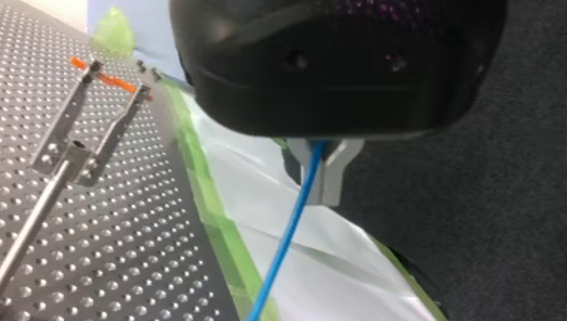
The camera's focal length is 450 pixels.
[INFO] range offset the surface at (186,280) behind the forked post at (80,150): 16.6 centimeters
[INFO] the orange clip at (113,82) distance from viewpoint: 21.9 centimeters
[INFO] additional distance the surface at (162,85) beyond the surface at (287,296): 34.7 centimeters
[INFO] depth reading for the surface at (156,37): 102.3 centimeters
[INFO] camera-to-surface at (39,15) distance: 73.0 centimeters
